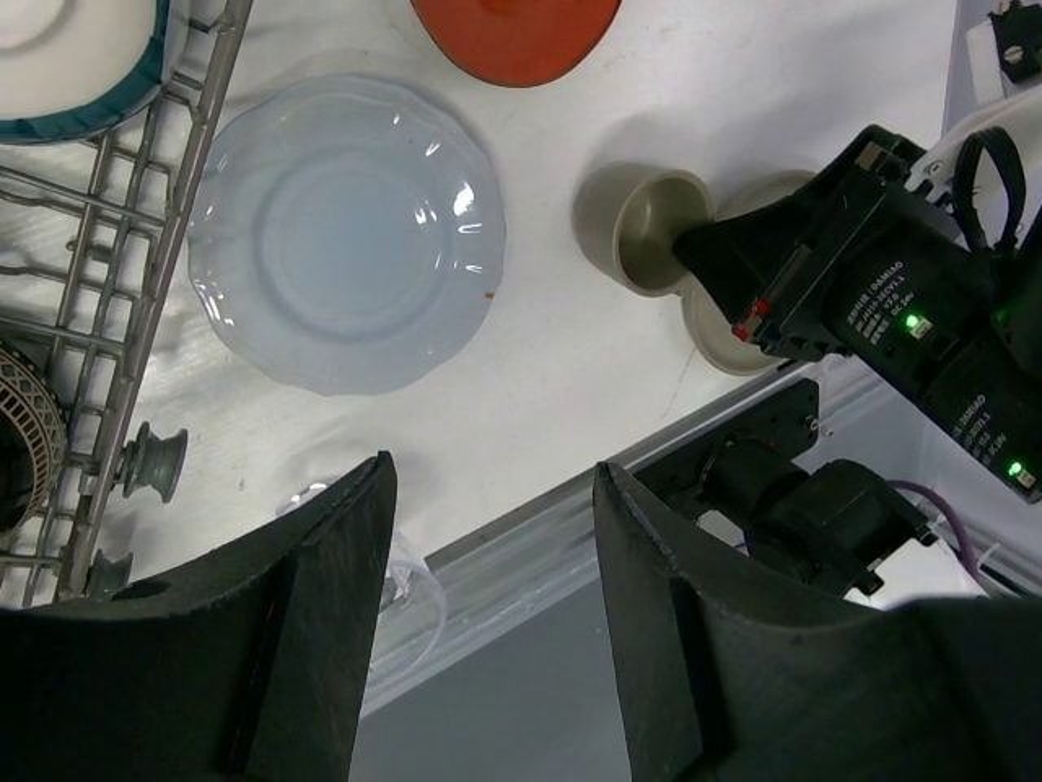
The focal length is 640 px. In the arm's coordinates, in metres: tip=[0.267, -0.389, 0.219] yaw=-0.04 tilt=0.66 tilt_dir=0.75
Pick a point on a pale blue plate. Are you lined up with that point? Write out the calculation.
Pale blue plate: pixel (349, 228)
Spot straight below the gripper: (316, 279)
Offset right in the picture ≈ 0.018 m
Offset up in the picture ≈ 0.023 m
Picture right, in the arm's axes = (cos(yaw), sin(yaw)) = (cos(-0.04), sin(-0.04)) = (0.999, -0.040)
Picture up, in the arm's axes = (-sin(yaw), cos(yaw)) = (0.040, 0.999)
Move = offset right * picture right + offset up * picture up = 0.018 * (0.999, -0.040) + 0.023 * (0.040, 0.999) = (0.019, 0.022) m
New position = tip + move = (0.267, -0.389) + (0.019, 0.022) = (0.286, -0.367) m
Length of the move = sqrt(0.019^2 + 0.022^2) = 0.029 m
Lined up (within 0.02 m)? 0.029 >= 0.02, so no
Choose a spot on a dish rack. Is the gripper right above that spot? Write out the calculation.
Dish rack: pixel (118, 261)
Spot straight below the gripper: (316, 279)
Offset right in the picture ≈ -0.081 m
Offset up in the picture ≈ 0.017 m
Picture right, in the arm's axes = (cos(yaw), sin(yaw)) = (cos(-0.04), sin(-0.04)) = (0.999, -0.040)
Picture up, in the arm's axes = (-sin(yaw), cos(yaw)) = (0.040, 0.999)
Move = offset right * picture right + offset up * picture up = -0.081 * (0.999, -0.040) + 0.017 * (0.040, 0.999) = (-0.080, 0.020) m
New position = tip + move = (0.267, -0.389) + (-0.080, 0.020) = (0.187, -0.369) m
Length of the move = sqrt((-0.080)^2 + 0.020^2) = 0.082 m
Lined up (within 0.02 m)? 0.082 >= 0.02, so no
